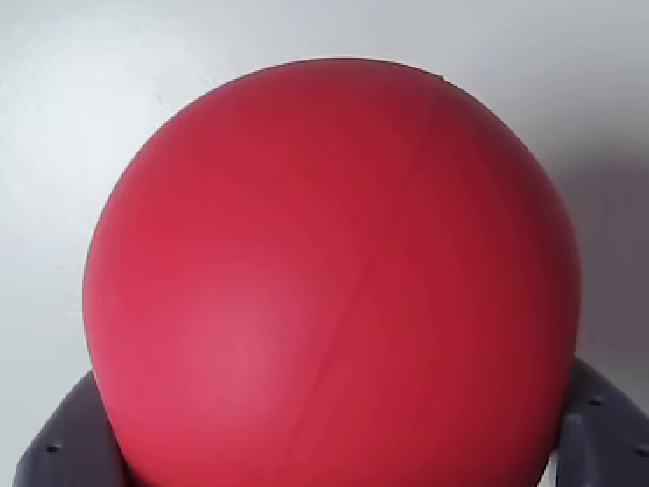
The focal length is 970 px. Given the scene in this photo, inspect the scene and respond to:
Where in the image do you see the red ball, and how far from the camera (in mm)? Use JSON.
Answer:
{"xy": [331, 319], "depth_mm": 97}

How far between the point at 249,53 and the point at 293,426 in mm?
127

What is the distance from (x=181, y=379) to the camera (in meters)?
0.101

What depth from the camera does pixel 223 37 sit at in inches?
8.18

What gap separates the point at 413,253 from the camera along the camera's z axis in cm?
9.9

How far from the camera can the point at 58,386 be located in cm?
21.8

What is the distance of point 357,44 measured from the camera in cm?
20.4

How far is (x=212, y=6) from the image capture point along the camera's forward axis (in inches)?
8.17

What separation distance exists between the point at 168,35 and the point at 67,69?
0.026 m

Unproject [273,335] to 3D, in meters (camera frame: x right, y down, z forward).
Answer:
(-0.005, 0.009, 0.097)

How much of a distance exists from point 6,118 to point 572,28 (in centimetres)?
13.3

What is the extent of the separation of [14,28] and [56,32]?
0.012 m

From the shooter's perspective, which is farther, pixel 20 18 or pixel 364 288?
pixel 20 18

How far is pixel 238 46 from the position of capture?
20.8cm

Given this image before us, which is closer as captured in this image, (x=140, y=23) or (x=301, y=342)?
(x=301, y=342)

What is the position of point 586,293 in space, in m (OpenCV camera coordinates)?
(0.056, 0.011, 0.199)

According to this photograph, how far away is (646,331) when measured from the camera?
19.8 centimetres
